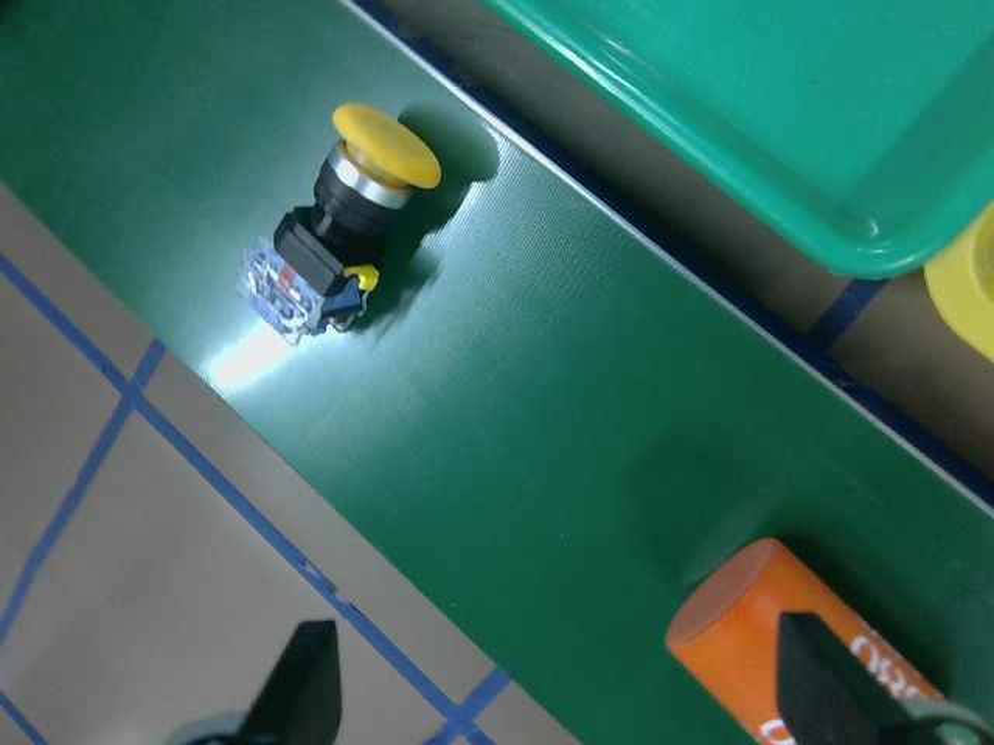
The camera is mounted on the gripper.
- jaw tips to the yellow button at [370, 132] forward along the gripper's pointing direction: 7.9 centimetres
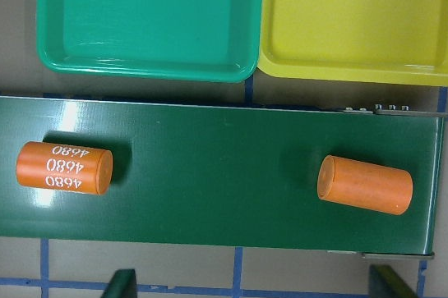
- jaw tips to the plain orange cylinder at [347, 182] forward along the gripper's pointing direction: 22.3 centimetres
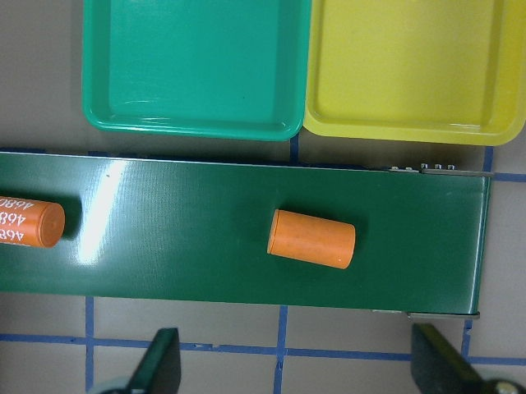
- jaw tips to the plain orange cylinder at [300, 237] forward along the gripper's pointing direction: 22.0 centimetres
